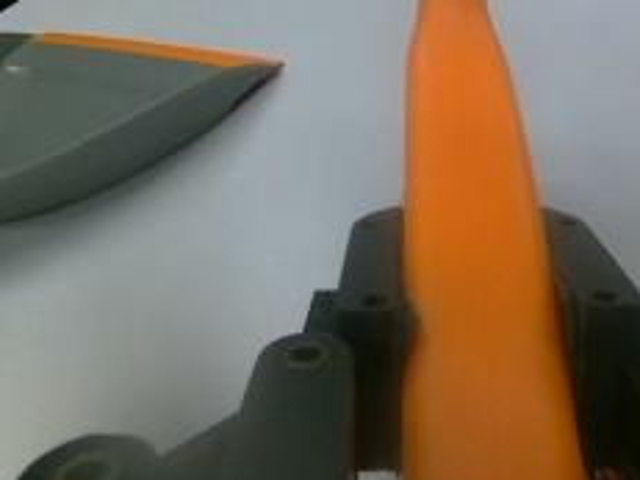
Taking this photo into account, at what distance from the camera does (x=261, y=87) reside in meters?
0.274

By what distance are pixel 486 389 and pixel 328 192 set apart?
0.472 ft

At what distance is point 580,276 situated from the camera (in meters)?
0.080

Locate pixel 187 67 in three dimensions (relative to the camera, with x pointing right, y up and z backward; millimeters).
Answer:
(-61, 81, -293)

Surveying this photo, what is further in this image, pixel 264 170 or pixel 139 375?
pixel 264 170

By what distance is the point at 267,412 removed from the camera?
0.209 feet

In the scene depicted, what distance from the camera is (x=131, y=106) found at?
0.289 meters

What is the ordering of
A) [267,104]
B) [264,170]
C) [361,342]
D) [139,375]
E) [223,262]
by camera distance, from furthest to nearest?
[267,104] > [264,170] > [223,262] > [139,375] > [361,342]

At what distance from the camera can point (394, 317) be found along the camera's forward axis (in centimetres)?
7.8

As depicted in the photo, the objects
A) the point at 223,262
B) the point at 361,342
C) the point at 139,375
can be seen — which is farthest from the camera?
the point at 223,262

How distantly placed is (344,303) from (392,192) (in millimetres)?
128

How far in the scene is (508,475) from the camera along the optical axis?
0.221 feet

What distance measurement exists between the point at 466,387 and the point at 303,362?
0.021 meters

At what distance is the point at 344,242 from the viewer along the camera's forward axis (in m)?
0.194

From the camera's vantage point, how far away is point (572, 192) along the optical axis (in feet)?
0.587

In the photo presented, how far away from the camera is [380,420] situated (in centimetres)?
8.0

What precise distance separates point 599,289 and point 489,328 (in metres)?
0.016

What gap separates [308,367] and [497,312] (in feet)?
0.094

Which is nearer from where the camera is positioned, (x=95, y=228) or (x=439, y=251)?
(x=439, y=251)

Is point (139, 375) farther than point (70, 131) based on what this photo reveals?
No

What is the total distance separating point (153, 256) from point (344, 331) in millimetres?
150

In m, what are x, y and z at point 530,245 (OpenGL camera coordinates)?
(0.032, -0.001, -0.089)

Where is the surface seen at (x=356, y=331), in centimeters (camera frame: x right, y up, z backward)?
(0.5, -1.2, -7.8)
